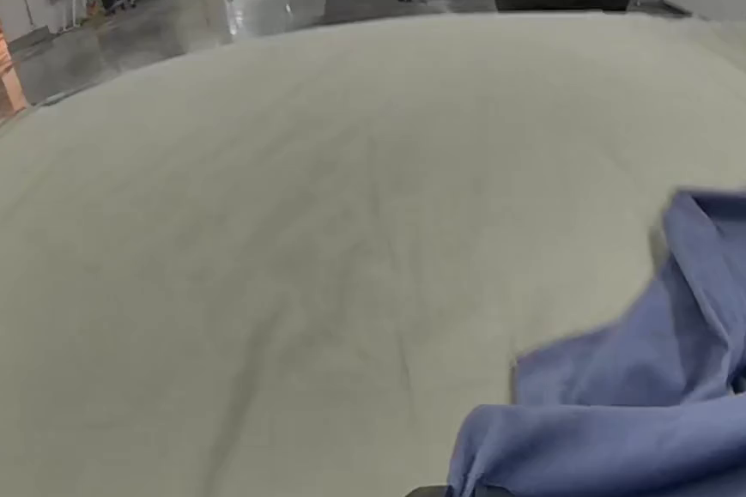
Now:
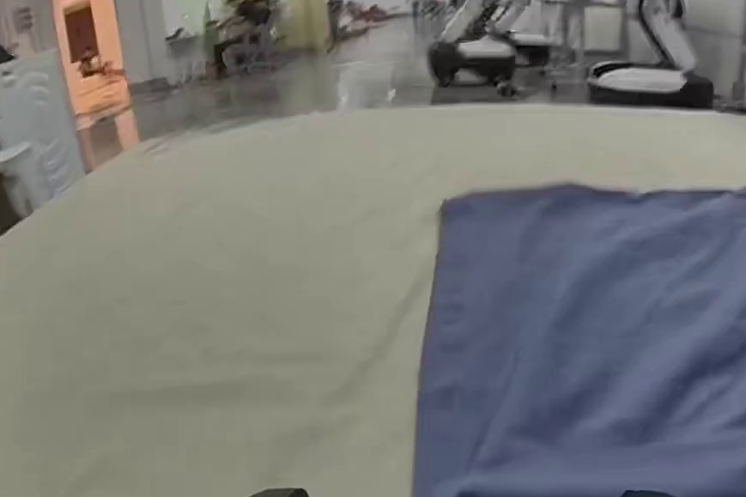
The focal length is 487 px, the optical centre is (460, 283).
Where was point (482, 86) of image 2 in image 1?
out of view
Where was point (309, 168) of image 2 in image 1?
[134, 151]
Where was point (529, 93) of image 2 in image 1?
out of view
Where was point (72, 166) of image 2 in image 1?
out of view
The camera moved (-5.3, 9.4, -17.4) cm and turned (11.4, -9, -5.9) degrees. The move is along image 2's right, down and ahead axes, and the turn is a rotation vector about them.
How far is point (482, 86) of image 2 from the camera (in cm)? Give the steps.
Same point in image 1: out of view, so can't triangulate
Depth ≈ 373.6 cm
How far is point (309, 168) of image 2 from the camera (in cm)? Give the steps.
Same point in image 1: (134, 151)
Lens distortion: too large to triangulate
Depth ≈ 73.8 cm
